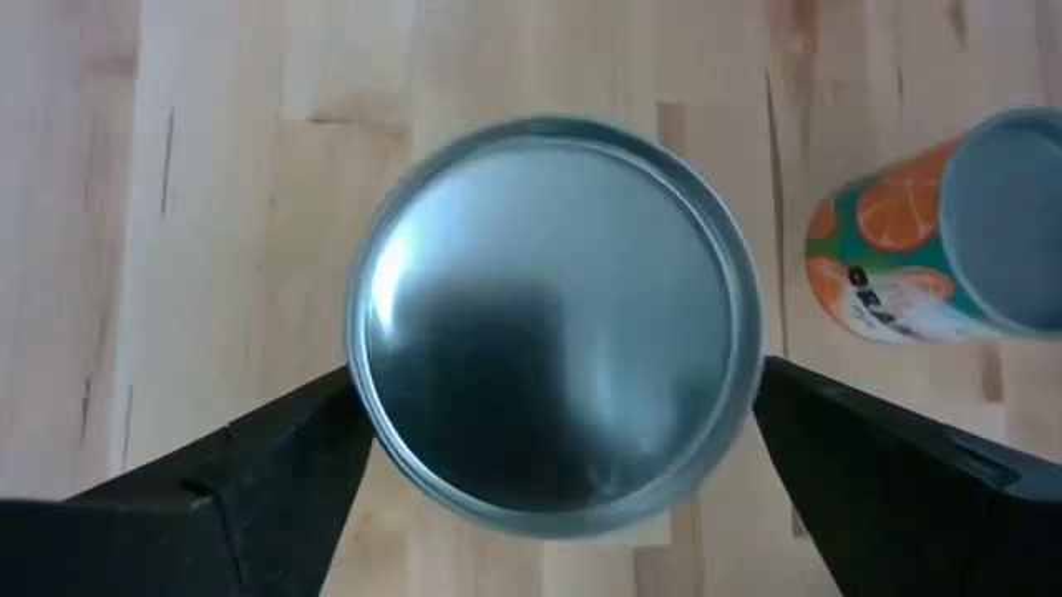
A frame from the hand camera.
Width-wise, the silver-topped round tin can comes in at 7.1 cm.
Of the wooden table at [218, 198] and the silver-topped round tin can, the one in front from the camera's view is the silver-topped round tin can.
The 3D distance between the silver-topped round tin can at [553, 324] and the wooden table comes to 14.0 cm.
